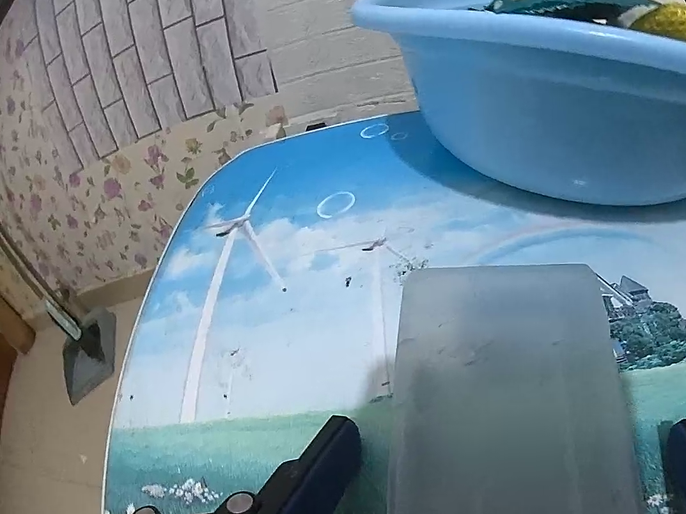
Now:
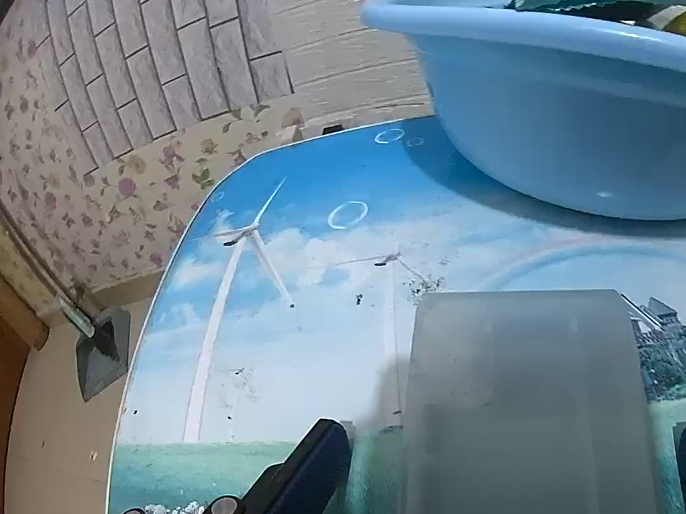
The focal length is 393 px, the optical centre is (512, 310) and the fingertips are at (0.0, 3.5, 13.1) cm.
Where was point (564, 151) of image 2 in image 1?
[540, 142]
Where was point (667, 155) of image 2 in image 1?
[637, 144]
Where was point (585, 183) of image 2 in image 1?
[560, 172]
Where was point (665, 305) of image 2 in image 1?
[637, 283]
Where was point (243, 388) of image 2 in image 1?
[238, 367]
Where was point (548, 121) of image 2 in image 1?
[525, 114]
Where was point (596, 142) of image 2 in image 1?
[570, 132]
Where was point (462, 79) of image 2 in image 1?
[445, 76]
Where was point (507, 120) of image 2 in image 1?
[487, 113]
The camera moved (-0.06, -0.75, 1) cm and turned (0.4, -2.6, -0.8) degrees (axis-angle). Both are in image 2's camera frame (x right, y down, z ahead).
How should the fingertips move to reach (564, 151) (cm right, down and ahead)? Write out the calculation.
Match in image 1: (540, 142)
Lens distortion: small
With the camera's turn undone = (540, 142) rotated by (-0.4, 2.6, 0.8) degrees = (560, 145)
Parallax in y = 145 - 151 = -6 px, too small to triangulate
Depth ≈ 13.5 cm
Right of the camera ≈ 1.9 cm
Down from the camera ≈ -5.8 cm
Offset = (right, down, depth) - fingertips = (1.9, -5.8, 13.5) - (0.0, 3.5, 13.1) = (1.9, -9.3, 0.4) cm
Is that point where the fingertips would close? no
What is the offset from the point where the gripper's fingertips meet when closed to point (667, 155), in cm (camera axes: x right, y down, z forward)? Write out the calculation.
Match in image 1: (637, 144)
Lens distortion: too large to triangulate
Depth ≈ 12.3 cm
Right of the camera ≈ 5.5 cm
Down from the camera ≈ -5.5 cm
Offset = (right, down, depth) - fingertips = (5.5, -5.5, 12.3) - (0.0, 3.5, 13.1) = (5.5, -9.0, -0.8) cm
Is that point where the fingertips would close? no
